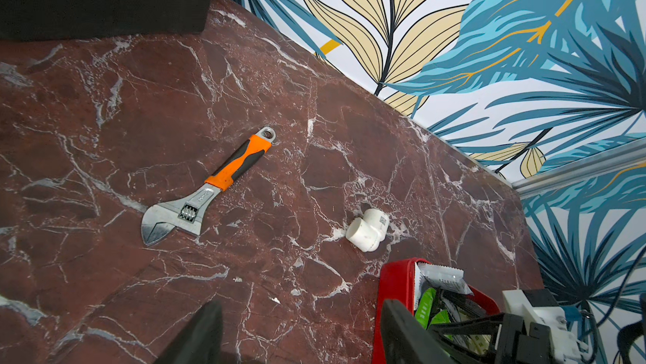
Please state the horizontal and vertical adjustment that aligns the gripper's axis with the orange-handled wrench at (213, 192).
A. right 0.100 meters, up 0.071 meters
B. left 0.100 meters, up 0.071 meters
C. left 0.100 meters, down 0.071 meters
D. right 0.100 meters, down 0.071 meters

C.

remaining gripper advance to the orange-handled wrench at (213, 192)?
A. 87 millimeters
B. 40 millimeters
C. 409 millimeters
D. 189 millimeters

D.

